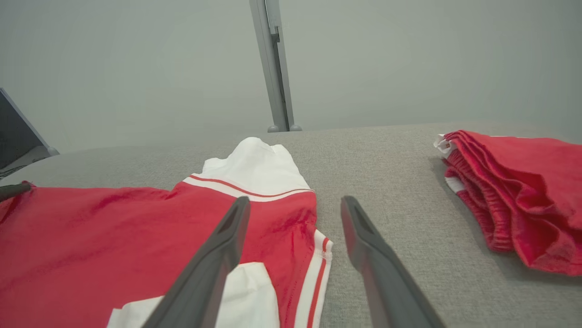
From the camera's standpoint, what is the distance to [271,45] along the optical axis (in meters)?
0.609

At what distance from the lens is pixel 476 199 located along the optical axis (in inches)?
7.43

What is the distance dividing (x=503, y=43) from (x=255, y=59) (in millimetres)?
614

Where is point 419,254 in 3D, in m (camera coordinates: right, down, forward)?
(0.100, 0.056, 0.170)

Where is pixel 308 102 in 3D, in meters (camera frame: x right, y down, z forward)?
(0.057, -0.238, 0.669)

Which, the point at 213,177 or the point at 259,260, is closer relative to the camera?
the point at 259,260

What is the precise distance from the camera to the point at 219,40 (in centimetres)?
60.9

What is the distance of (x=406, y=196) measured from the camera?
0.221 metres

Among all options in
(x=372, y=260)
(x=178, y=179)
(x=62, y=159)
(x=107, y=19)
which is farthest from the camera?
(x=107, y=19)

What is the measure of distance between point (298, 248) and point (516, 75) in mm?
735

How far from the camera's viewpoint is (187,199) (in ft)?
0.763

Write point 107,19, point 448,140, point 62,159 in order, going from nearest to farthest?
point 448,140, point 62,159, point 107,19

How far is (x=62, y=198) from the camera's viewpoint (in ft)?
0.902

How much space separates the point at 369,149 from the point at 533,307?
0.216 meters

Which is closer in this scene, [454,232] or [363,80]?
[454,232]

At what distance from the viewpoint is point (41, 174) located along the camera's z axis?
40.8cm

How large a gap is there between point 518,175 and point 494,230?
4.7cm

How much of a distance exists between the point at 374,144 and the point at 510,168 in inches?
6.90

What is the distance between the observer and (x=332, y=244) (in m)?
0.179

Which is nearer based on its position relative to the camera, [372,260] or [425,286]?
[372,260]

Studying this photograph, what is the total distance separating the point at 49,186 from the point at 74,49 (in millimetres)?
592

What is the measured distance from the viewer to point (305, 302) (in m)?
0.151

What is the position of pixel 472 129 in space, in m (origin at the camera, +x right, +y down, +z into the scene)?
(0.274, -0.078, 0.328)
